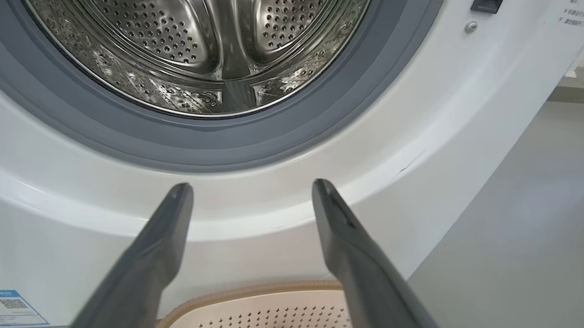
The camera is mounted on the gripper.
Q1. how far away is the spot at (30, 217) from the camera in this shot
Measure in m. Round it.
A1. 0.23

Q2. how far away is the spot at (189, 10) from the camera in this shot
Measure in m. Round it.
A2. 0.43

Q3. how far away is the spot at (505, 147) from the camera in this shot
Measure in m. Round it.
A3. 0.30

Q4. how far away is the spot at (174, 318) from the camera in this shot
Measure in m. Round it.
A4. 0.32

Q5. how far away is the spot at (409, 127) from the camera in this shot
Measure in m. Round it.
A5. 0.27

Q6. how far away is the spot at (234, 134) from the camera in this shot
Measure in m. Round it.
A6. 0.27

